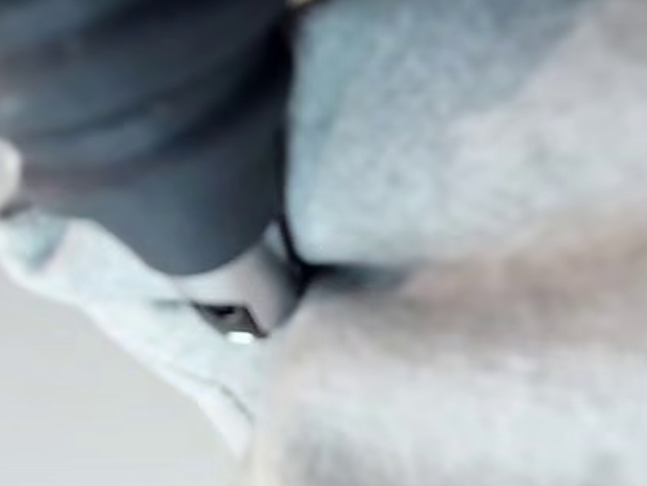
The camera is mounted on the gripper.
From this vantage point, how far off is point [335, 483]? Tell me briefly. The estimated depth of point [335, 483] from the camera is 81 millimetres.
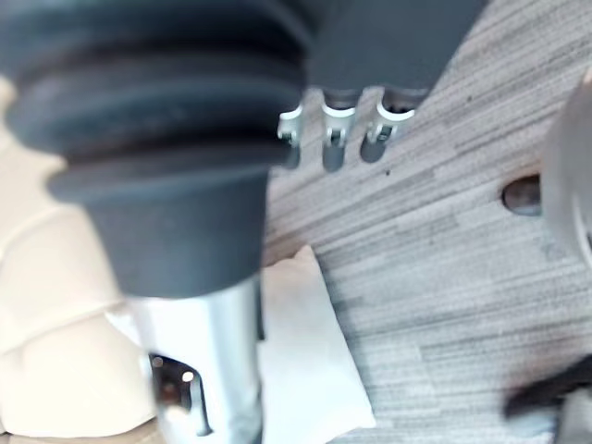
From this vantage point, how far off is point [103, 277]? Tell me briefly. The estimated depth of point [103, 277] from the camera is 473 millimetres.
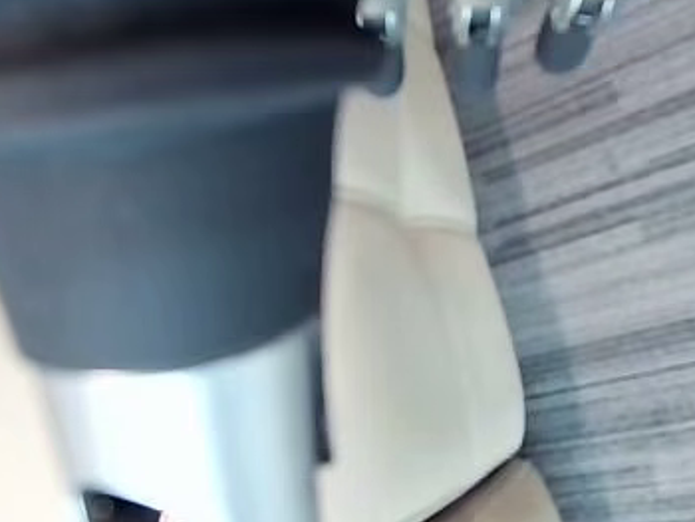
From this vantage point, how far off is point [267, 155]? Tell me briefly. The estimated depth of point [267, 155] from the camera is 63 millimetres.
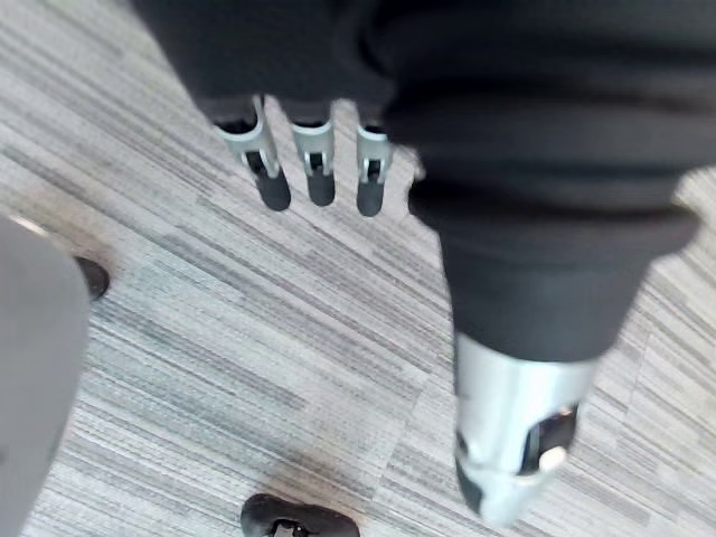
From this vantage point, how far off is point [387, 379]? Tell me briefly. The estimated depth of point [387, 379] from the camera is 573 millimetres.
